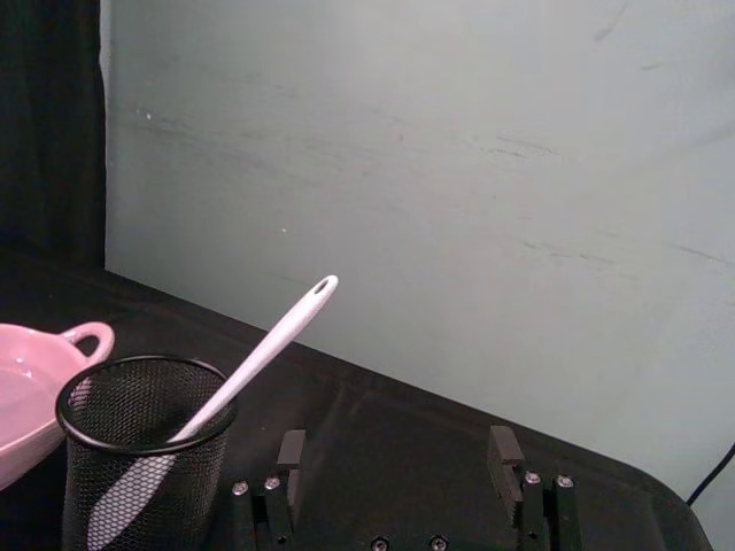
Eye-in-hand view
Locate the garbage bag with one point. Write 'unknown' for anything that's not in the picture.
unknown
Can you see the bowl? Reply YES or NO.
YES
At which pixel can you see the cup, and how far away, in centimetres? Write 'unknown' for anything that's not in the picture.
(144, 460), 22 cm
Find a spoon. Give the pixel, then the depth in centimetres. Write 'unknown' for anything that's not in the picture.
(270, 346), 24 cm
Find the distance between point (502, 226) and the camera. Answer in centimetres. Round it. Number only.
72
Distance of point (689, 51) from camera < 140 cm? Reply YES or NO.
YES
